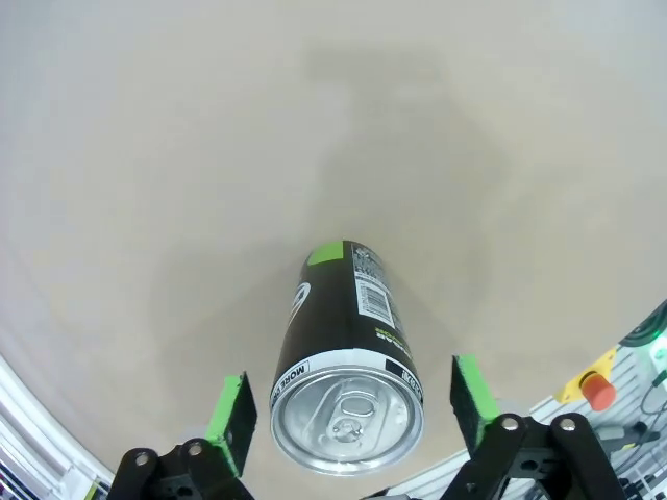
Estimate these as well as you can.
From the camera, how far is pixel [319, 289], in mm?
around 176 millimetres
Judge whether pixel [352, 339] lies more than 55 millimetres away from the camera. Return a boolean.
true
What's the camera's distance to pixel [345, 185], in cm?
around 22.9 centimetres
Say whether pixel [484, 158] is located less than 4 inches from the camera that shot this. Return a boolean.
false
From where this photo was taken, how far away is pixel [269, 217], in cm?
around 23.6 centimetres
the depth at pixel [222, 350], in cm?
around 26.9 centimetres
